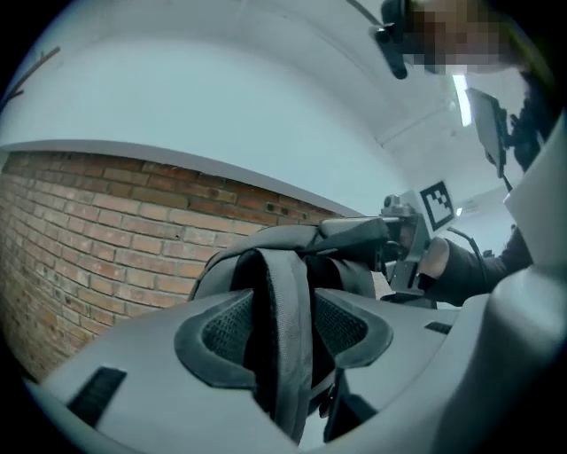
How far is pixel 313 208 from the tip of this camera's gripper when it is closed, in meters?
0.669

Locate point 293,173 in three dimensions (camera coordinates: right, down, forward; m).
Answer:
(0.036, -0.216, 0.538)

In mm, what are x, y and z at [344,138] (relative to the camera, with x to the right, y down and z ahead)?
(480, -701, 926)

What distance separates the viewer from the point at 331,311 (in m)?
0.072

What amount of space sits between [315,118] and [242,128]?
62.0 centimetres

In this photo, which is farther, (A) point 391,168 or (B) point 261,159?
(A) point 391,168

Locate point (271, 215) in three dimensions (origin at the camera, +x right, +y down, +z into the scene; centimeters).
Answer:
(-6.1, -4.1, 60.3)

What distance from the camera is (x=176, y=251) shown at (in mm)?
383

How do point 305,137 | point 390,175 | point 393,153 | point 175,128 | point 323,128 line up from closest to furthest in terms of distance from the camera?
point 175,128
point 305,137
point 323,128
point 390,175
point 393,153

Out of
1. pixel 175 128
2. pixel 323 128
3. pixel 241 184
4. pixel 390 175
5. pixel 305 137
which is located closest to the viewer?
pixel 175 128

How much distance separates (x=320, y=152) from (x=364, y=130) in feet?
4.477

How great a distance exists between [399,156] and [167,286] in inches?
136.25

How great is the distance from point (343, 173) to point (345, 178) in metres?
0.037

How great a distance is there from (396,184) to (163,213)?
2.377 m

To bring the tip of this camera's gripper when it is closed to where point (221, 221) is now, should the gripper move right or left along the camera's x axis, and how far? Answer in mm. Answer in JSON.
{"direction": "left", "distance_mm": 254}

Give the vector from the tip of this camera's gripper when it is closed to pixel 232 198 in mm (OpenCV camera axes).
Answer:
(-225, -165, 417)

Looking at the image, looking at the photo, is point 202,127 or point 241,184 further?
point 241,184

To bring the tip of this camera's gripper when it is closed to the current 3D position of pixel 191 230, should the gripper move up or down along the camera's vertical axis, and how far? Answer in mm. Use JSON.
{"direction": "up", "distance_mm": 35}

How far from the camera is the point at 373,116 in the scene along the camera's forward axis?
148.4cm

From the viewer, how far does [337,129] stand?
917 mm

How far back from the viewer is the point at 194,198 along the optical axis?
449 millimetres

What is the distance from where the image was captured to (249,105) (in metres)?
0.504

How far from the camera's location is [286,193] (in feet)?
1.951

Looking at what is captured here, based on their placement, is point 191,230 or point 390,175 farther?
point 390,175

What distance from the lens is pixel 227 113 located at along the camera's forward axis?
435 mm

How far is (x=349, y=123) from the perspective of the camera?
113.8cm

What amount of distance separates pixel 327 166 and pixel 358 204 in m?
0.311
